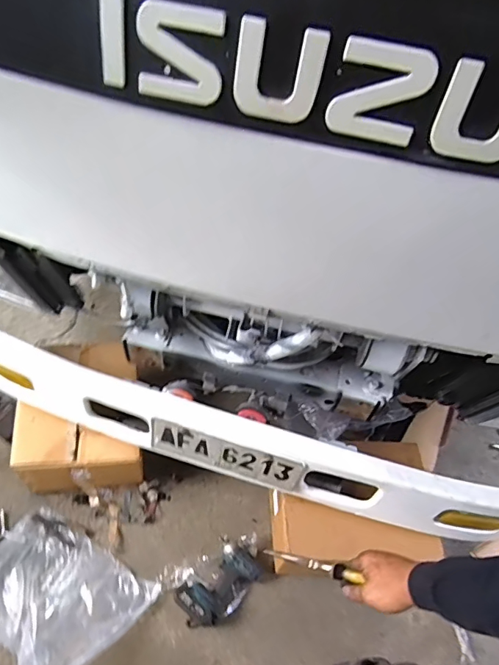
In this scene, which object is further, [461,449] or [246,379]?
[461,449]

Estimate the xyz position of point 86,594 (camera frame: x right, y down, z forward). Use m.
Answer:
(-0.442, 0.710, 1.124)

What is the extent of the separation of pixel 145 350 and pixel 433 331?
0.64m

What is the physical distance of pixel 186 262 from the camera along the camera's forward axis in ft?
2.61

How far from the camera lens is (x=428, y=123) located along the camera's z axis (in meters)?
0.55

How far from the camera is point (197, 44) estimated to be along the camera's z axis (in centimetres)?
54.5

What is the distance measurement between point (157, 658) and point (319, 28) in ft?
4.26

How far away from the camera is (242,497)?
138.5 cm

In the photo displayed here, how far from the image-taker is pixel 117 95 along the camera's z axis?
0.60 m

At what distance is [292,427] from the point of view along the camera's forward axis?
155.2cm

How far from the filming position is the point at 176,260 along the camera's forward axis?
799 millimetres

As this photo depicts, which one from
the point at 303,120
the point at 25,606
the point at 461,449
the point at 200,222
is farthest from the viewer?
the point at 461,449

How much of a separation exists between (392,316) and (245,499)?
83.8cm

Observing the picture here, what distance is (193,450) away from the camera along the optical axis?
44.81 inches

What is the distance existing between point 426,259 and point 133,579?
107.2cm

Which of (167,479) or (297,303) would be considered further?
(167,479)

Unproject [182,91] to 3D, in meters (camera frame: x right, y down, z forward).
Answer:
(-0.078, -0.261, 0.573)

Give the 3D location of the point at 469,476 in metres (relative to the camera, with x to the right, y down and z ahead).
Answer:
(0.734, 0.489, 1.548)

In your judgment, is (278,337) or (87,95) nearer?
(87,95)

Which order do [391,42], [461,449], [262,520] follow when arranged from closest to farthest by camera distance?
[391,42], [262,520], [461,449]

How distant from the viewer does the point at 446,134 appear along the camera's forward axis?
0.56m

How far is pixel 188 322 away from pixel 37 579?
0.82m

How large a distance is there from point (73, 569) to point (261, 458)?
63.0 cm
